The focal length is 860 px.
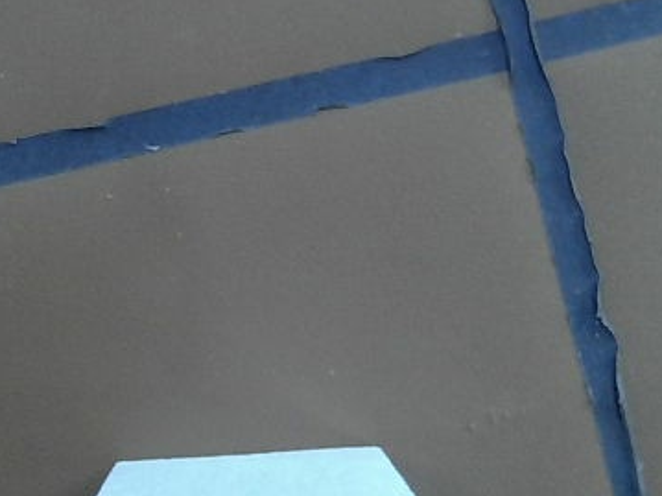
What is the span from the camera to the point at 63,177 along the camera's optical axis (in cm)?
19.1

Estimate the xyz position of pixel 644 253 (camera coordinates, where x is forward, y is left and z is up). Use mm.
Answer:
(204, -72, -1)

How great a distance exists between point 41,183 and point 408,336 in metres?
0.090

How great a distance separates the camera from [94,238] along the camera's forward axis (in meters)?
0.191

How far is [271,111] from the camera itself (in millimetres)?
195

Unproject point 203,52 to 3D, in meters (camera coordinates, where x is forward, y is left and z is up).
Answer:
(0.195, 0.029, 0.045)

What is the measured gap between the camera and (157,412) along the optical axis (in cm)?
19.1

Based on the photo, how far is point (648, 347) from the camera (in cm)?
20.3

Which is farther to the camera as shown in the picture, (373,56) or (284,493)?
(373,56)

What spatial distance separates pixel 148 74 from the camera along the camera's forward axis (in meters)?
0.194

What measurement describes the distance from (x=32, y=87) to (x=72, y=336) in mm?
58

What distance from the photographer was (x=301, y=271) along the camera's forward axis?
0.641ft

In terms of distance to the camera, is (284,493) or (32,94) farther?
(32,94)

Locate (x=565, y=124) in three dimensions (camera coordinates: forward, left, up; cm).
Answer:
(20.3, -5.4, 2.9)

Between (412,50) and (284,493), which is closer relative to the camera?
(284,493)

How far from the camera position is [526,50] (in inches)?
7.94

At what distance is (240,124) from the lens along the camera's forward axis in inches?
7.64

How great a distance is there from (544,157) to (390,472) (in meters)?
0.081

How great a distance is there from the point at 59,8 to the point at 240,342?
87 millimetres

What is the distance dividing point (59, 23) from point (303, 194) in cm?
6.9
